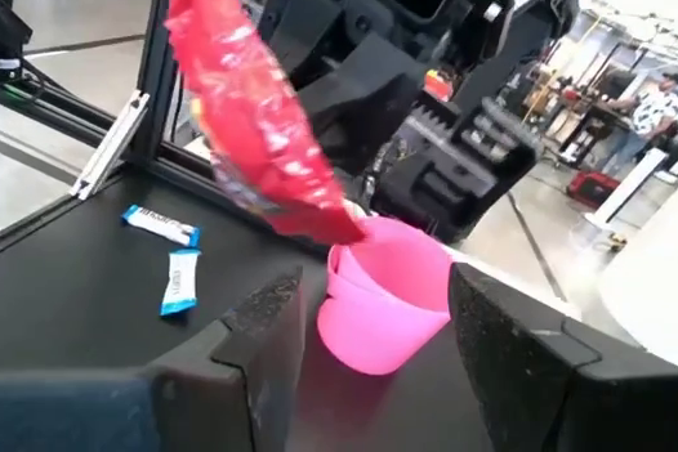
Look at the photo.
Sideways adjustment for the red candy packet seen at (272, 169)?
24 millimeters to the left
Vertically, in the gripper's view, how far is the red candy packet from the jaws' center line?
32 millimeters up
